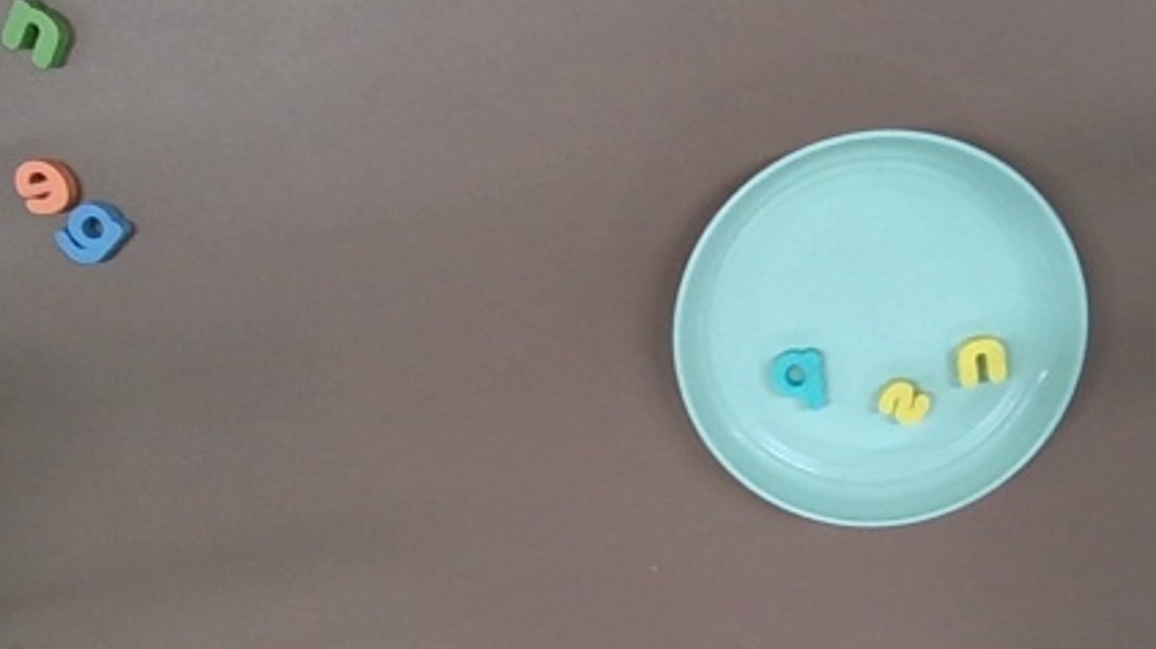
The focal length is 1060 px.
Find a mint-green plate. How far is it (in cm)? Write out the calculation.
Position in the image: (877, 250)
Endpoints: (675, 328), (1086, 328)
Size in the image = 1086 - 675 = 411 px
True size ≈ 19.5 cm
Depth = focal length * true size / size in the image = 1060 * 19.5 / 411 = 50.3 cm
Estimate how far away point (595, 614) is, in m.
0.609
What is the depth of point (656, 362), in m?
0.546
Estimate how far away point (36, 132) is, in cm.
51.4
